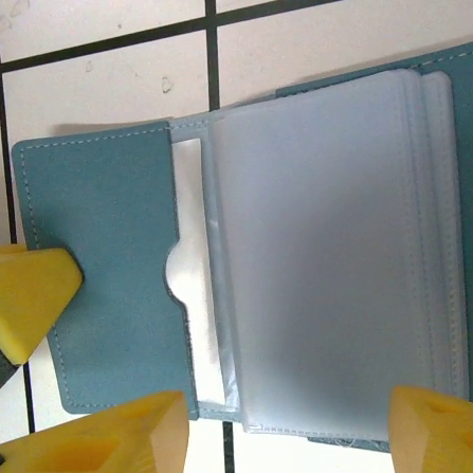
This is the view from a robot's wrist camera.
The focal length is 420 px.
[request] How far must you still advance to be level with the card holder at x=97, y=195?
(a) 41 millimeters
(b) 132 millimeters
(c) 73 millimeters
(d) 238 millimeters
[reply] c
[request] how far left-right is the card holder at x=97, y=195 relative to the hand
(a) 66 millimeters right
(b) 66 millimeters left
[reply] b
